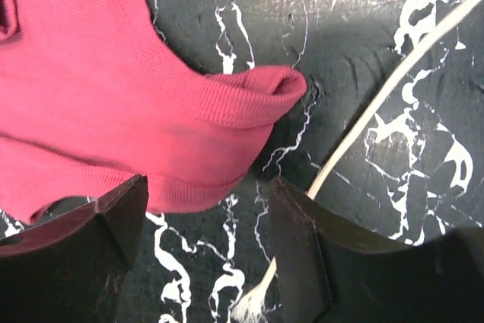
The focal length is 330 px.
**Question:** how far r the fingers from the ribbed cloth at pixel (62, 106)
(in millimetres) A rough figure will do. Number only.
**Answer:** 119

